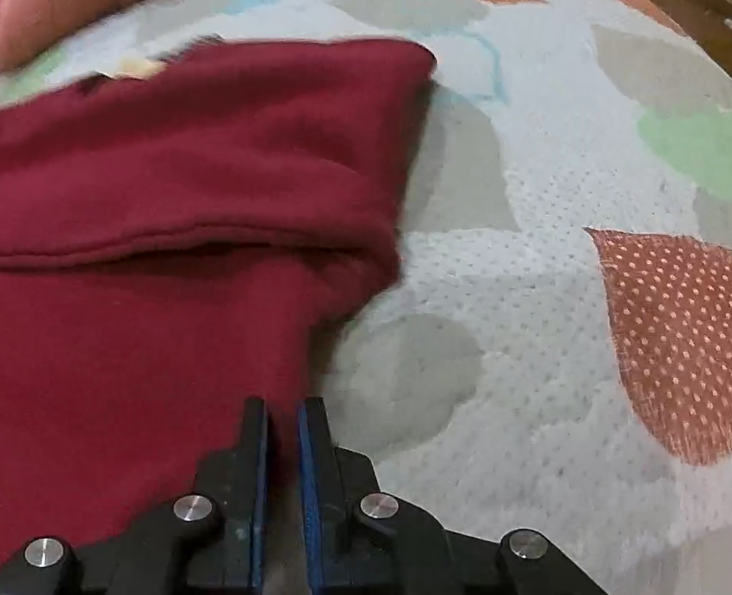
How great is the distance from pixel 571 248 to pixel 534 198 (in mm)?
29

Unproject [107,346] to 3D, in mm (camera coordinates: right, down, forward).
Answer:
(-92, 18, 154)

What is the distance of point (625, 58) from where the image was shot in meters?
0.247

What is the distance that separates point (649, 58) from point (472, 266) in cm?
22.3

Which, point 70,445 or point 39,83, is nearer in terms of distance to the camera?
point 70,445

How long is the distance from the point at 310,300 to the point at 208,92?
0.130 m

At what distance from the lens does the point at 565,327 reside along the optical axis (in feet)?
0.500

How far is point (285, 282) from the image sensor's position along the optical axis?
0.157 meters

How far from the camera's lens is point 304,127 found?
189 mm

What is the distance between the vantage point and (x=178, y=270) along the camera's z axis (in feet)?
0.562

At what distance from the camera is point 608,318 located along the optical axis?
151 mm

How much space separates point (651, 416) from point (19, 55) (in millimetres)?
599

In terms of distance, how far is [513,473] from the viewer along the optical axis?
128 mm

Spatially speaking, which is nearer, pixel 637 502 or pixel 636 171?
pixel 637 502

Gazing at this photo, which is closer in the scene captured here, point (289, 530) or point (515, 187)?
point (289, 530)

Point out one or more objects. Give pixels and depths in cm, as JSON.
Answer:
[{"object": "heart-patterned cover", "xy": [618, 284], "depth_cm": 15.8}]

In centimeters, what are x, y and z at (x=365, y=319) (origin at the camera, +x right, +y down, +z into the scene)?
(0.0, 0.8, 16.5)

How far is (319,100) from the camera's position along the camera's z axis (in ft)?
0.649
